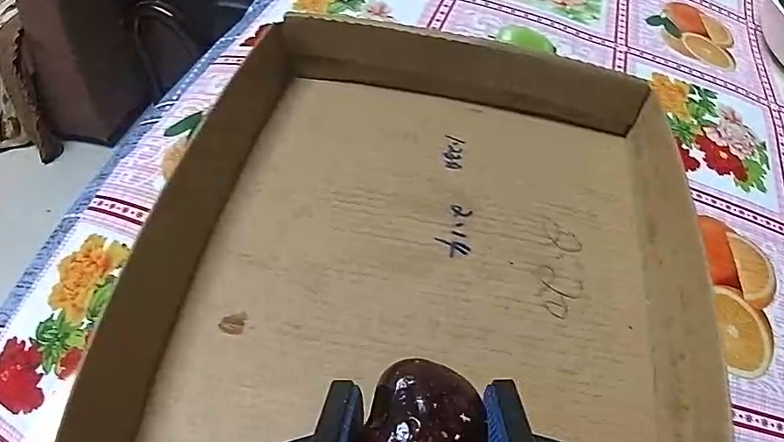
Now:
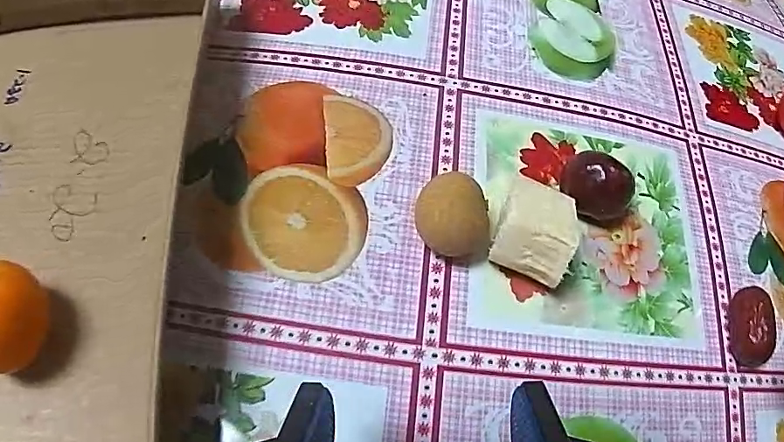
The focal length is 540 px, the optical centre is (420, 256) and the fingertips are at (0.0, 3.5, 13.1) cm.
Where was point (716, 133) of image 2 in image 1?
out of view
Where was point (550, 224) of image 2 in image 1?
out of view
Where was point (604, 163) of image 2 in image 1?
out of view
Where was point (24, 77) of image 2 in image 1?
[458, 145]
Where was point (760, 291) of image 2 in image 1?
out of view
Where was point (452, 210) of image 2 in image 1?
out of view
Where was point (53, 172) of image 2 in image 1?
[527, 250]
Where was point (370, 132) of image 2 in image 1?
[761, 268]
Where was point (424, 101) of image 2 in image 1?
out of view
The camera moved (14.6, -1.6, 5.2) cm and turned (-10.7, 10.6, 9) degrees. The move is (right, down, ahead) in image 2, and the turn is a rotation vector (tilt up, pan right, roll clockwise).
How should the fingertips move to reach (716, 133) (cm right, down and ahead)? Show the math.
Match in image 1: out of view, so can't triangulate
Depth ≈ 24.4 cm
Right of the camera ≈ 15.3 cm
Down from the camera ≈ -6.4 cm
Offset = (right, down, depth) − fingertips = (15.3, -6.4, 24.4) − (0.0, 3.5, 13.1) = (15.3, -9.9, 11.3) cm
Between the fingers? no
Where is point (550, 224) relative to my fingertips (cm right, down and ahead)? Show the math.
Match in image 1: out of view, so can't triangulate
Depth ≈ 17.3 cm
Right of the camera = (x − centre x) × depth ÷ focal length = (550 − 420) × 17.3 ÷ 540 = 4.2 cm
Down from the camera = (y − centre y) × depth ÷ focal length = (224 − 256) × 17.3 ÷ 540 = -1.0 cm
Offset = (right, down, depth) − fingertips = (4.2, -1.0, 17.3) − (0.0, 3.5, 13.1) = (4.2, -4.5, 4.2) cm
Between the fingers? no
